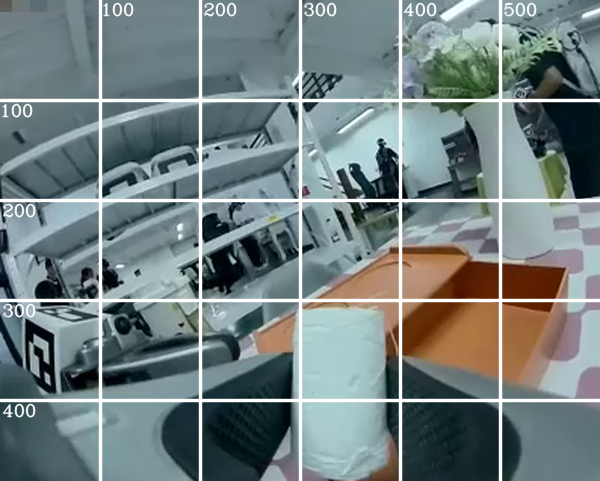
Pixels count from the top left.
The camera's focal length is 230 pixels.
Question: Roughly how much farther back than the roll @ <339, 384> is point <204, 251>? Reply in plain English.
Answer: The difference in camera distance, point <204, 251> minus the roll @ <339, 384>, is 3.7 feet.

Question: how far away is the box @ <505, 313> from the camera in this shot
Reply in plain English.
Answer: From the lens, the box @ <505, 313> is about 0.6 feet away.

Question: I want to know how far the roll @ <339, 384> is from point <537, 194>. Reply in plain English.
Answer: The estimated distance from point <537, 194> to the roll @ <339, 384> is 1.1 feet.

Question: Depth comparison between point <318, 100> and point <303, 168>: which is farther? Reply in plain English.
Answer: Ranking point <318, 100> and point <303, 168> by depth, the farther comes out as point <318, 100>.

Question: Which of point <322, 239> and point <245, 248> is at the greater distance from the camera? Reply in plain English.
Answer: Comparing point <245, 248> and point <322, 239>, the more distant object is point <245, 248>.

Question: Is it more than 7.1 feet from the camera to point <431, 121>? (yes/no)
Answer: Yes.

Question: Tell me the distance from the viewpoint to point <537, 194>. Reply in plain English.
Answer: The estimated depth of point <537, 194> from the camera is 0.7 feet.

